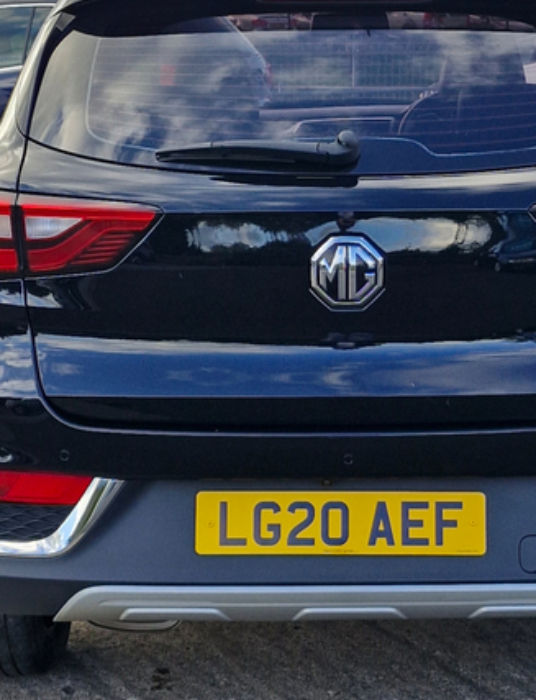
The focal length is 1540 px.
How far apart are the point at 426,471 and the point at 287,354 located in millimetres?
343

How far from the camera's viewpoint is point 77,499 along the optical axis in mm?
2985

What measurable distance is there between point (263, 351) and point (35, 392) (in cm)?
45

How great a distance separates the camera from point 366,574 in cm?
292

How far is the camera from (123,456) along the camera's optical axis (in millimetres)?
2940

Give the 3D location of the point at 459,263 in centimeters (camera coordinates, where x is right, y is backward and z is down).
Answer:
(36, -286, -16)

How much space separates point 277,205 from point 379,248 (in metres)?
0.21

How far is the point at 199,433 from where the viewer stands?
2.91 meters

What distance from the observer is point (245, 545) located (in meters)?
2.93

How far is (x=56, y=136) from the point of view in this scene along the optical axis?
120 inches

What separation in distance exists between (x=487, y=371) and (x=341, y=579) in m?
0.48

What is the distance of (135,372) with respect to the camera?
292cm

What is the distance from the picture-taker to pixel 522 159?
2918 millimetres

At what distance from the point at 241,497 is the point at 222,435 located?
0.13 meters

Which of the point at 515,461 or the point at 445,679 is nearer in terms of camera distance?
the point at 515,461

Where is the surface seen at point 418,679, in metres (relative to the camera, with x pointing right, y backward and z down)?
(0.35, -3.62, 0.77)

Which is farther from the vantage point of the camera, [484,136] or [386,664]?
[386,664]

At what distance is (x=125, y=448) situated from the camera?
9.63ft

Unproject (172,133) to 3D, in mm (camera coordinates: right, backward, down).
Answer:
(-185, -2986, -421)

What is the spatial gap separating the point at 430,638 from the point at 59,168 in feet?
5.24

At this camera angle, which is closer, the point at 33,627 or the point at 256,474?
the point at 256,474
